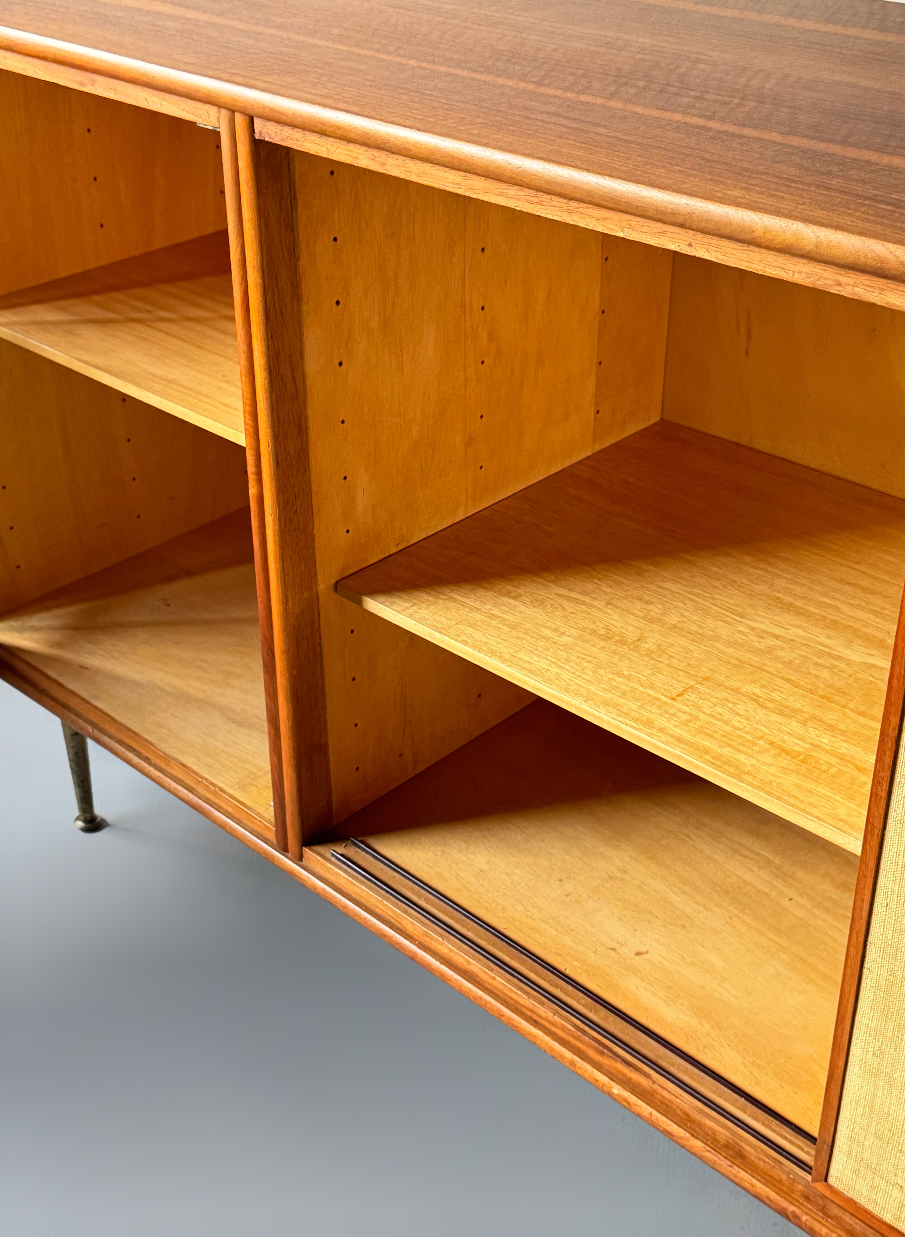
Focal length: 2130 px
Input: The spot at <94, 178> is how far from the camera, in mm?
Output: around 2502mm
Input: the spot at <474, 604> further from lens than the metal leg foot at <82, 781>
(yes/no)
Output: no
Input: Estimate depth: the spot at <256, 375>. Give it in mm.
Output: around 1991mm
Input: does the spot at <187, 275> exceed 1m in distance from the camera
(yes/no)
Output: yes
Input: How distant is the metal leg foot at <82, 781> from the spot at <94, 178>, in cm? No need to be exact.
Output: around 79cm
